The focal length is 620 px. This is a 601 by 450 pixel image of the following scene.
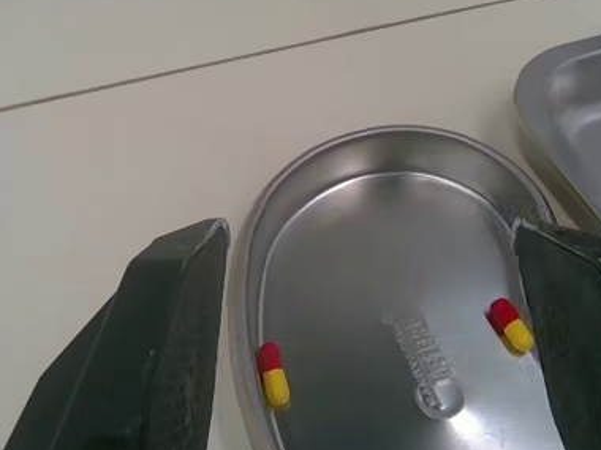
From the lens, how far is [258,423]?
0.178 meters

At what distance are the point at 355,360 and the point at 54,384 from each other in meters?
0.149

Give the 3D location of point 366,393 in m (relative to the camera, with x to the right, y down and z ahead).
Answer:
(0.021, 0.053, 0.201)

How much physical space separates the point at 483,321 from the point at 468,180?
56 millimetres

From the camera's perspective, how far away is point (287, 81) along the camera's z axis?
0.974ft

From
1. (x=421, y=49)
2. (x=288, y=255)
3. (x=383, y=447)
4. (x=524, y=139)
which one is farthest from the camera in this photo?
(x=421, y=49)

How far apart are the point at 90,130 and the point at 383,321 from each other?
161mm

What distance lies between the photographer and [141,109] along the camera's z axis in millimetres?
291

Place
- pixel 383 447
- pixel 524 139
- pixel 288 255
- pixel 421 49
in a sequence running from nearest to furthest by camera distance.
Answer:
pixel 383 447 → pixel 288 255 → pixel 524 139 → pixel 421 49

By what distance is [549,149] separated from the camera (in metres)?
0.228

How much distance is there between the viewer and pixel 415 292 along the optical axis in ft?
0.728

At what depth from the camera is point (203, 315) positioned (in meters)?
0.086

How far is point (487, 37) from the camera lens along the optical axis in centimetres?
31.1

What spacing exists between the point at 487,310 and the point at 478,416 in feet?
0.124

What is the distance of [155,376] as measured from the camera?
0.065 metres

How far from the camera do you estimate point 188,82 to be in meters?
0.300

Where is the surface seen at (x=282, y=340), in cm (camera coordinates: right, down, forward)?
(-0.6, 3.8, 21.0)

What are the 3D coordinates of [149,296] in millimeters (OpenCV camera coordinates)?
(-17, 8, 73)

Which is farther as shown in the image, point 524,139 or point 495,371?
point 524,139

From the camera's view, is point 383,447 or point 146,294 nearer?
point 146,294

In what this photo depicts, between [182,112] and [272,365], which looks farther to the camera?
[182,112]

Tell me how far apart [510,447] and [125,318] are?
15.6cm

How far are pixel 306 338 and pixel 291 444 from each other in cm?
3.5
